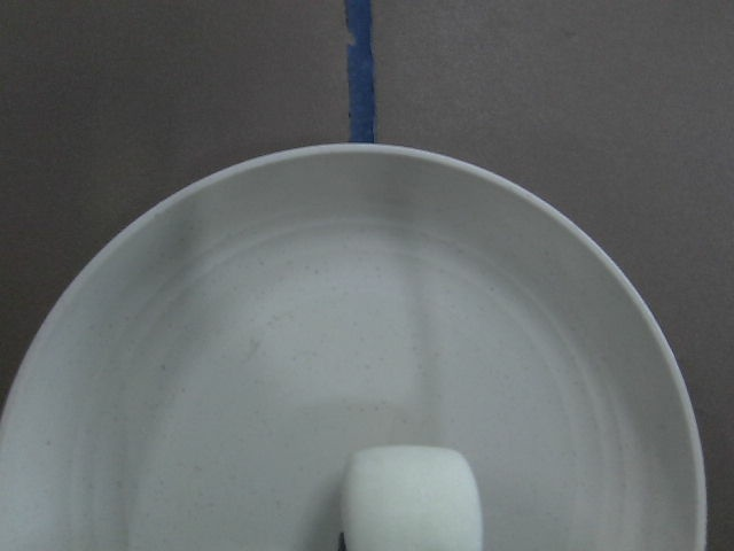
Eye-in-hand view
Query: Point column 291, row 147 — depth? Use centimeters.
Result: ~19.0 cm.
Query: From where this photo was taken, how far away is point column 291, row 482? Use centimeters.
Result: ~17.1 cm.
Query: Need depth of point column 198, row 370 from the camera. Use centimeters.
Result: ~17.2 cm.
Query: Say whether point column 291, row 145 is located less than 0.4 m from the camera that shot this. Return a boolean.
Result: True
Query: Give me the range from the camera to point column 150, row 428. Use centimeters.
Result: ~16.8 cm.
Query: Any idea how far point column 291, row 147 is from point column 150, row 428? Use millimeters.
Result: ~105 mm.
